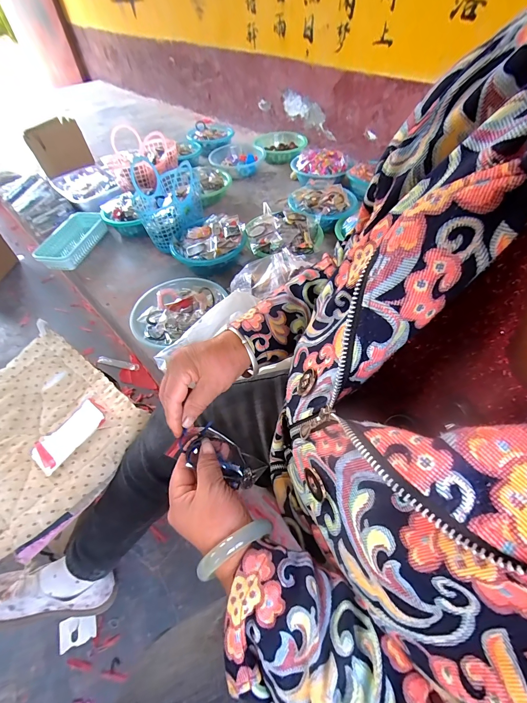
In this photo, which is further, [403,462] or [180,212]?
[180,212]

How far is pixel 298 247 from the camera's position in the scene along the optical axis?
34.59 inches

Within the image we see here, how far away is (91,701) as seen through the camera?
529 millimetres

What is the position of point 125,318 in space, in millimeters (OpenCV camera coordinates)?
(-379, -92, 840)

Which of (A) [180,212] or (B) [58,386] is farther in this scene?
(A) [180,212]

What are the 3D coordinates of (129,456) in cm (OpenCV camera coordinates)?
(-21.7, 17.0, 49.4)

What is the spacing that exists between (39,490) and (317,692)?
0.490 m

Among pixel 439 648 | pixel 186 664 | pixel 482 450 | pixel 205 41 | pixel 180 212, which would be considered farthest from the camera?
pixel 205 41

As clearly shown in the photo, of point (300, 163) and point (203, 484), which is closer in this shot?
point (203, 484)

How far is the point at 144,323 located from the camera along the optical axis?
750mm

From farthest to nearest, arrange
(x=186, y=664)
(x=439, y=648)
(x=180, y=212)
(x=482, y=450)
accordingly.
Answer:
(x=180, y=212)
(x=186, y=664)
(x=439, y=648)
(x=482, y=450)

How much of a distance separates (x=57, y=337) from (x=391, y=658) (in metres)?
0.730

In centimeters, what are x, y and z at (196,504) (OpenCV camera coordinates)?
(-6.1, 14.0, 27.8)

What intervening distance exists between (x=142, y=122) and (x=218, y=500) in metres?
2.716

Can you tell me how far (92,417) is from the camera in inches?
21.99

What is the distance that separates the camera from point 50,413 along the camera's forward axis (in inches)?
22.91

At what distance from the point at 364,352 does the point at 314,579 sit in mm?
189

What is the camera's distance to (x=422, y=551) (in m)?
0.155

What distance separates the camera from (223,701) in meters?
0.227

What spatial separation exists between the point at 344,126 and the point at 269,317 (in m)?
1.352

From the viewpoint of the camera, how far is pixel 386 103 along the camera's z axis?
1104mm

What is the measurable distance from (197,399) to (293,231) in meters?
0.723

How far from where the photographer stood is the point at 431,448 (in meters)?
0.122
